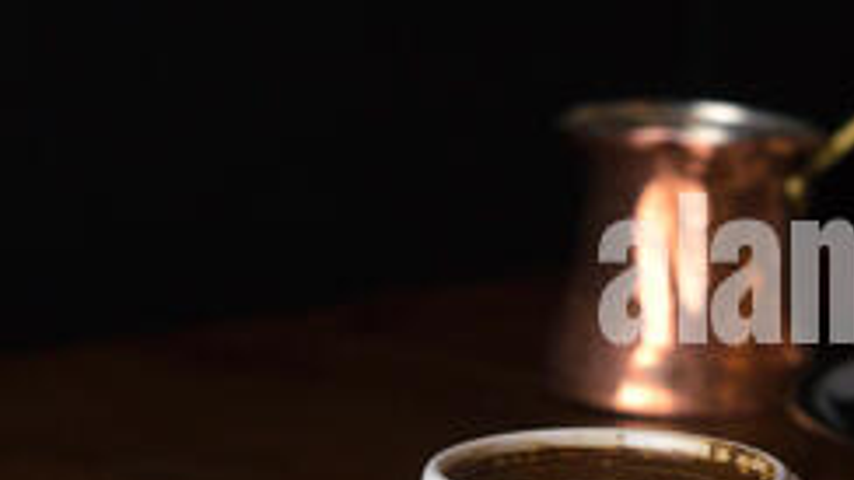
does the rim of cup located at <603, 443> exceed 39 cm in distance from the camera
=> Yes
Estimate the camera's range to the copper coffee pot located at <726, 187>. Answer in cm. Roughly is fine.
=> About 102 cm
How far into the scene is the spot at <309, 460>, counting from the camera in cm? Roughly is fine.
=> About 96 cm
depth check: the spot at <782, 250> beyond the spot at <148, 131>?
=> No
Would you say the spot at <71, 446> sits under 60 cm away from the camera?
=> No
